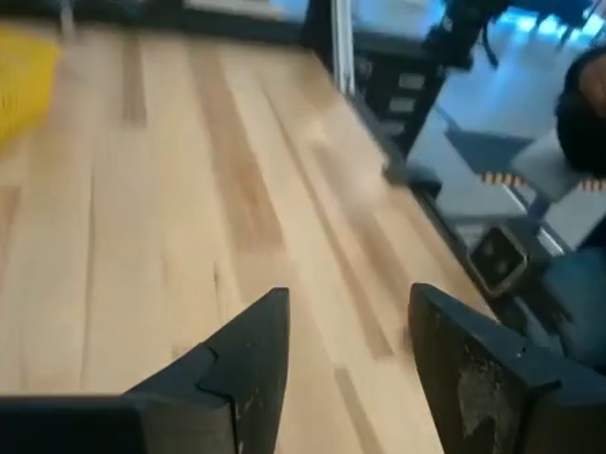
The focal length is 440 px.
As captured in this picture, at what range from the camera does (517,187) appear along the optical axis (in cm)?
222.2

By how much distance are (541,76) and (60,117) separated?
425.8cm

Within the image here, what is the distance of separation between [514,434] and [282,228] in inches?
11.27

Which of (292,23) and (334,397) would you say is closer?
(334,397)

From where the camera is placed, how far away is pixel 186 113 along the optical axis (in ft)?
1.41

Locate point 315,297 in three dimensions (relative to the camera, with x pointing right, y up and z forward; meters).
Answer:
(0.009, -0.048, 0.299)

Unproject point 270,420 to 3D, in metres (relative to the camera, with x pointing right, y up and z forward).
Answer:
(-0.006, -0.035, 0.080)

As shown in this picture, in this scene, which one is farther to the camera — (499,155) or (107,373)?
(499,155)

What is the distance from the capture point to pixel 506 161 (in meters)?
2.41

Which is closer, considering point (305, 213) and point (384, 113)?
point (305, 213)

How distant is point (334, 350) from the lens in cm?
27.3

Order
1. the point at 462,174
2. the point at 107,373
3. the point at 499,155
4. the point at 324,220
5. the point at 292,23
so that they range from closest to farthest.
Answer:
the point at 107,373 → the point at 324,220 → the point at 292,23 → the point at 462,174 → the point at 499,155

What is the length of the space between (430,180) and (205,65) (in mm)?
292

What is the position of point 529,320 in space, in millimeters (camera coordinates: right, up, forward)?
(162, -67, 308)

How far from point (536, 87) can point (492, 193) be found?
6.326 ft

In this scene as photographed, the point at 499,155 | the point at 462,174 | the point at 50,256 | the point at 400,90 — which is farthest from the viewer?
the point at 499,155

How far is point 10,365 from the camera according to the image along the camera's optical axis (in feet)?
0.73

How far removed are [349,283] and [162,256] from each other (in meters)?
0.13

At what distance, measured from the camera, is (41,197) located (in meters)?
0.31

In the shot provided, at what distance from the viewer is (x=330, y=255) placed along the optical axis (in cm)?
33.3

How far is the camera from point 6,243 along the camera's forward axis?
10.80 inches

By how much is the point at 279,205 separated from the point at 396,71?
1.393 ft

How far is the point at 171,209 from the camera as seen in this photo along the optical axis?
32.9 cm
